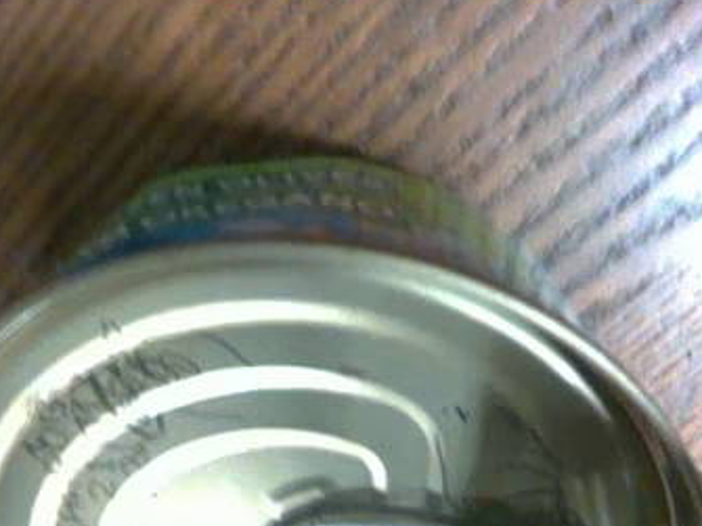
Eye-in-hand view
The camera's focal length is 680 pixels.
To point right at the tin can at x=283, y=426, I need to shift zero centimetres right and three centimetres up.
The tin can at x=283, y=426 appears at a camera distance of six centimetres.
